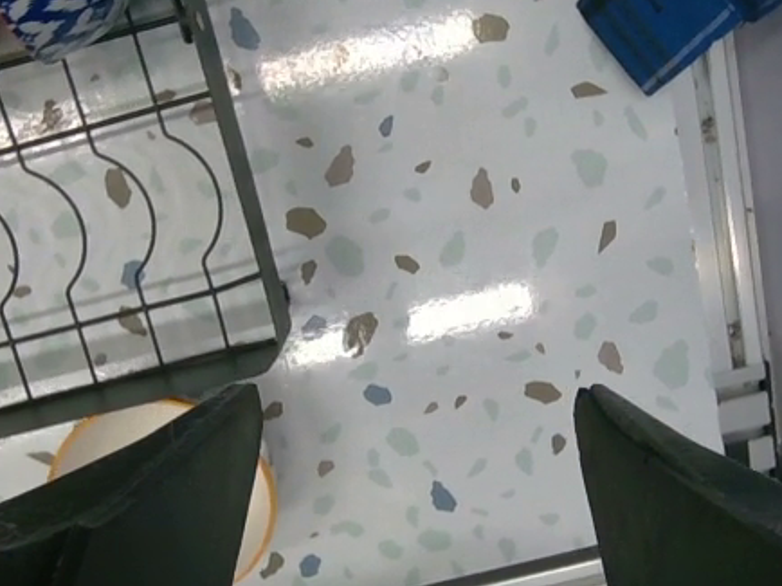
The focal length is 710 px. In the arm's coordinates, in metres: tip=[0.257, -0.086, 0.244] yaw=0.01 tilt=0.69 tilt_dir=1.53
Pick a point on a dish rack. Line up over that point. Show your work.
Dish rack: at (53, 256)
Where the gripper would land: (401, 261)
Gap right in the image ~ -0.184 m
Gap up in the image ~ 0.005 m
Image right, in the arm's axes = (cos(yaw), sin(yaw)) = (cos(0.01), sin(0.01)) = (1.000, 0.010)
Image up, in the arm's axes = (-sin(yaw), cos(yaw)) = (-0.010, 1.000)
Move = gap right * image right + gap up * image up = -0.184 * (1.000, 0.010) + 0.005 * (-0.010, 1.000) = (-0.184, 0.003) m
Target = tip + move = (0.257, -0.086) + (-0.184, 0.003) = (0.073, -0.083) m
Length of the move = sqrt((-0.184)**2 + 0.003**2) = 0.184 m
Lined up already (within 0.02 m)? 0.184 >= 0.02, so no
